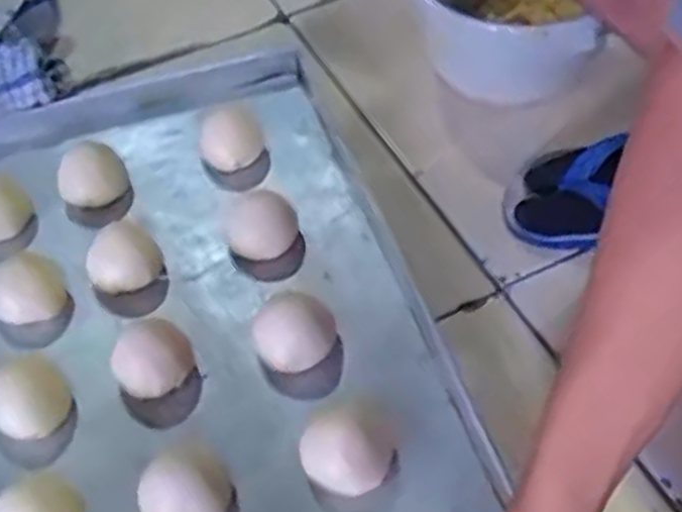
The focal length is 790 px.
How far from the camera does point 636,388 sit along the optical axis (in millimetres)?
360

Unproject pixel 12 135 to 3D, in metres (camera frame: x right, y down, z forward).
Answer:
(-0.305, -0.111, 0.731)

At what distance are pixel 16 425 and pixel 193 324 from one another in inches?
5.64

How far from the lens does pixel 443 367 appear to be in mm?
573

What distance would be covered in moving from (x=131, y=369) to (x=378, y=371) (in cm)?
17.9

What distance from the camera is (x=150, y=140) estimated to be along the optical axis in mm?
722

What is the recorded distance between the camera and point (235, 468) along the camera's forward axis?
20.57 inches

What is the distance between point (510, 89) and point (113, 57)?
0.89m

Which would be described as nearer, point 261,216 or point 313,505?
point 313,505

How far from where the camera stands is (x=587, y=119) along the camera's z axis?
0.73m

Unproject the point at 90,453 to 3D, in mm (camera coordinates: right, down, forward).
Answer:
(-170, 134, 520)

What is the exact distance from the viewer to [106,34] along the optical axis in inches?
52.66

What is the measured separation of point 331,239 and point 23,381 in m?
0.26

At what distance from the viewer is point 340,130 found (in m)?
0.73

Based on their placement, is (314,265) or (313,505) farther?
(314,265)

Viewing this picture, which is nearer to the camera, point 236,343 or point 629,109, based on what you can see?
point 236,343

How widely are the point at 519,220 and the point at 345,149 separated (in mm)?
175

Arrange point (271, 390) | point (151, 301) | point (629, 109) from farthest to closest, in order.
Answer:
point (629, 109)
point (151, 301)
point (271, 390)

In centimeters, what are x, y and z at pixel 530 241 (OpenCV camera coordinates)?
(15.0, -1.1, 63.6)

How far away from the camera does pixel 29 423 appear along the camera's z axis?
53.5 cm

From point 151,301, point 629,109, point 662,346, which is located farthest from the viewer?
point 629,109

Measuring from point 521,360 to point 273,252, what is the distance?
8.32 inches

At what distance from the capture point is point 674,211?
0.35 meters
